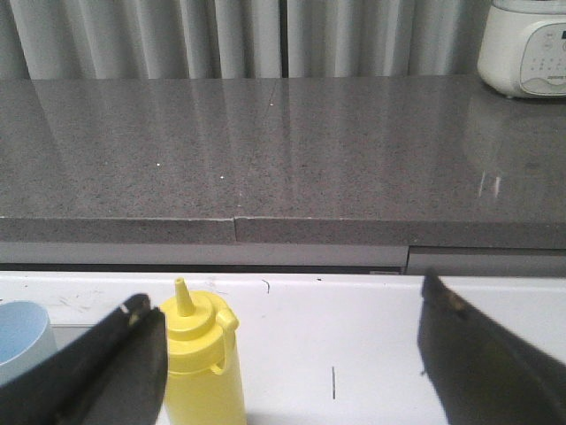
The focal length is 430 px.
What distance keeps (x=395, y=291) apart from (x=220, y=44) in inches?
30.16

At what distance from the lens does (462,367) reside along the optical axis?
0.09 m

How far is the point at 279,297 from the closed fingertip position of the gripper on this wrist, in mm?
453

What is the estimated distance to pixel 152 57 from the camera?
1084 millimetres

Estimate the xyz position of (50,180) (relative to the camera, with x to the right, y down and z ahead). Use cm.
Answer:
(-33.9, -3.3, 64.9)

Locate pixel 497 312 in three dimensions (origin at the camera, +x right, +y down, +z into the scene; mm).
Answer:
(261, 133, 528)

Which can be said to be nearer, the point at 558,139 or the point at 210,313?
the point at 210,313

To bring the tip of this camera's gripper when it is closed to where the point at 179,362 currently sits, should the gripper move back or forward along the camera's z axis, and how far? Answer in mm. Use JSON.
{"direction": "forward", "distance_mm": 178}

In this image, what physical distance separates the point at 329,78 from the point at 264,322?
27.52 inches

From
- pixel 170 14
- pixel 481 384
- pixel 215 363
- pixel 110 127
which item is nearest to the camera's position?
pixel 481 384

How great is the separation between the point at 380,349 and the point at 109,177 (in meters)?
0.45

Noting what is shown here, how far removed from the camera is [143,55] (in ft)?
3.57

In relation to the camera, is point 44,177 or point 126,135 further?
point 126,135

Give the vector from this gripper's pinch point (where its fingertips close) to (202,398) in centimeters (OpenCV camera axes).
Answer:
(-5.9, 11.0, 20.0)

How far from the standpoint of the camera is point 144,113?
34.38 inches

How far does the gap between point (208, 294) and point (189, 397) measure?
0.239 ft

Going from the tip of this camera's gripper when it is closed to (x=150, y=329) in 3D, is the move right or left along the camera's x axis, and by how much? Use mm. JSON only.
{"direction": "left", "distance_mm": 34}

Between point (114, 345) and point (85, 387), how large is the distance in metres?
0.01

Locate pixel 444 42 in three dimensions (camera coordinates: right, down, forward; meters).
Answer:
(0.383, -0.372, 1.025)

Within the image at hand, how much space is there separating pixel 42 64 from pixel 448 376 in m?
1.27

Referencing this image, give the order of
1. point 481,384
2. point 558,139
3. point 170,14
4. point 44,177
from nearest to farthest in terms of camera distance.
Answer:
1. point 481,384
2. point 44,177
3. point 558,139
4. point 170,14

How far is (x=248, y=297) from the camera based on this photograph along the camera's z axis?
564 mm

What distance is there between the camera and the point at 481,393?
83mm

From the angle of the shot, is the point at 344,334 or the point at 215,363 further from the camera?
the point at 344,334

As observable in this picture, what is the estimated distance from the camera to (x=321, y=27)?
1040 mm

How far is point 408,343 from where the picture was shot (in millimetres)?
494

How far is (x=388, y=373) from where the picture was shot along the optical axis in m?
0.46
